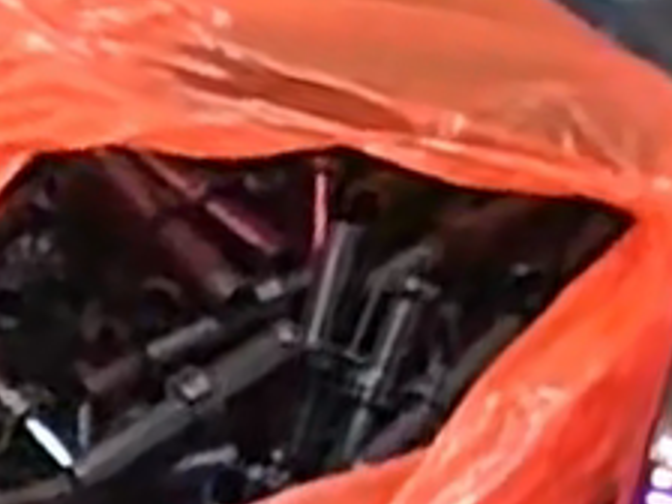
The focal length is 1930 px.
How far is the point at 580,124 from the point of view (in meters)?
0.551

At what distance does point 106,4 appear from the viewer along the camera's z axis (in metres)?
0.563

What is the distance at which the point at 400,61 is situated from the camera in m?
0.560

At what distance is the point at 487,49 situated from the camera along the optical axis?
572 millimetres

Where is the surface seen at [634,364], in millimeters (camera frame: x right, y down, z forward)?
(75, 28, 483)

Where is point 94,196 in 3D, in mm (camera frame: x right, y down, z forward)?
(-73, -17, 586)

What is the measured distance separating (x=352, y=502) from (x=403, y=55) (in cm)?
14.7

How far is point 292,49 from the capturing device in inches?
21.88

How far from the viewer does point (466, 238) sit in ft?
1.860

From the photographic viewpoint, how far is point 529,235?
56.5 cm

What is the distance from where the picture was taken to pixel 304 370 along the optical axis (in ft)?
1.768

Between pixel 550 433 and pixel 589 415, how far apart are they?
1.3 centimetres

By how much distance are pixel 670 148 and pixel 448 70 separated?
0.068 meters

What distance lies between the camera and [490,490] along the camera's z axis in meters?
0.465

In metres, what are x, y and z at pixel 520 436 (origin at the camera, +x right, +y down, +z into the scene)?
(0.046, 0.046, 0.473)
